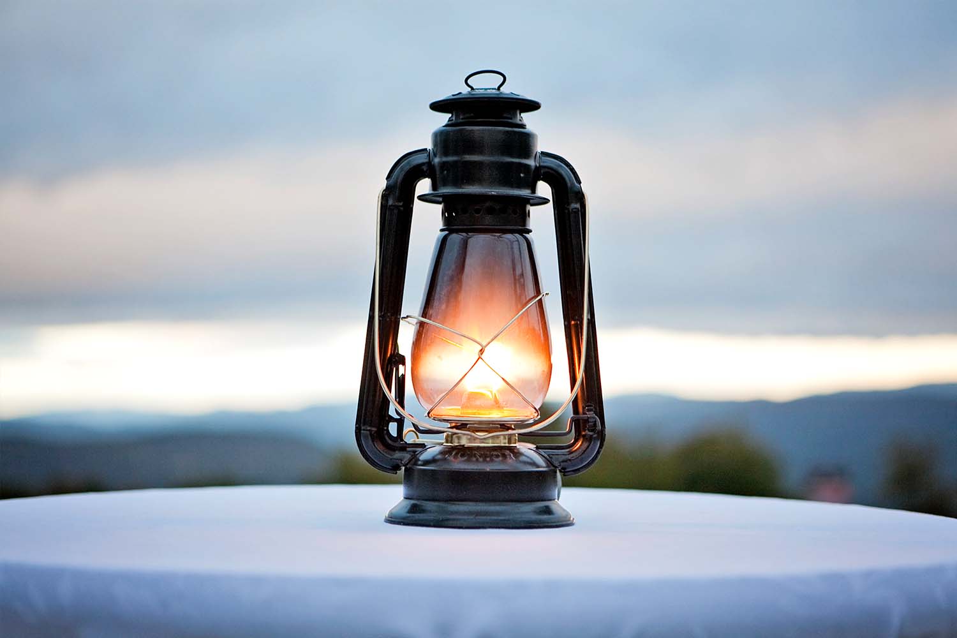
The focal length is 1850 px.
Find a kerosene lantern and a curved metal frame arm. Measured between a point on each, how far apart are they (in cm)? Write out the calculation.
Kerosene lantern: at (482, 326), depth ≈ 125.0 cm
Curved metal frame arm: at (390, 312), depth ≈ 127.9 cm
Gap across the image ≈ 6.4 cm
Depth gap = 127.9 − 125.0 = 2.9 cm
Total distance = √(gap across the image² + depth gap²) = √(6.4² + 2.9²) = 7.0 cm
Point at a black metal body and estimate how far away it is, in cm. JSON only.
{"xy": [478, 202], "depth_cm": 125.8}
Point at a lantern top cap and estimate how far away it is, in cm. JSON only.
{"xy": [485, 97], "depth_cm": 124.8}
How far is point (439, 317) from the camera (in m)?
1.258
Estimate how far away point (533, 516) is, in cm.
119.5
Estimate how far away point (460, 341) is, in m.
1.250
